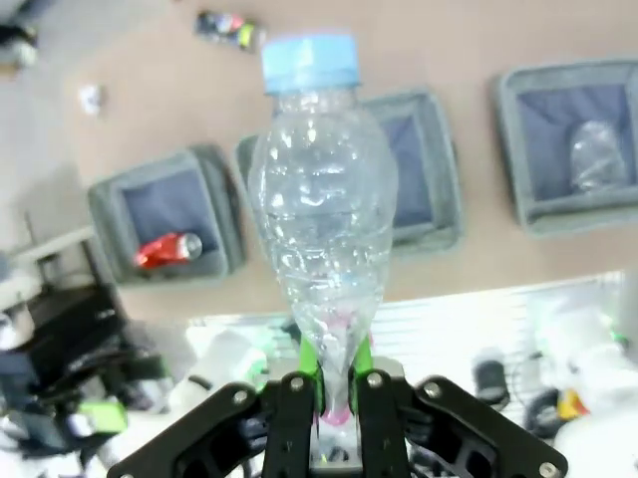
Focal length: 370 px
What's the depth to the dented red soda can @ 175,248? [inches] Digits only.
24.3
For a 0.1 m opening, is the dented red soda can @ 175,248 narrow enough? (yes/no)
Yes
